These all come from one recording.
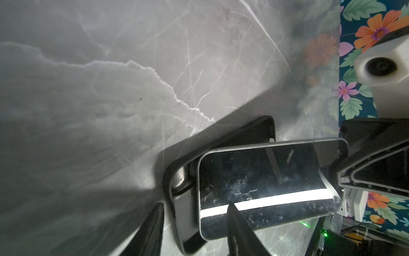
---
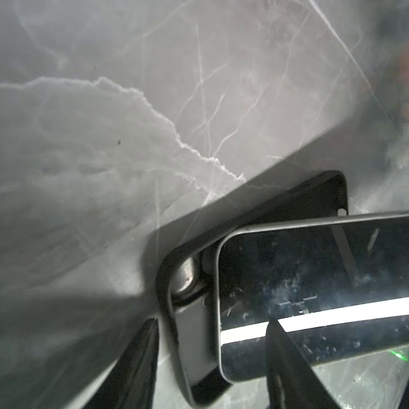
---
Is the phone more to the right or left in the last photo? right
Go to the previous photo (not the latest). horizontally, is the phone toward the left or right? right
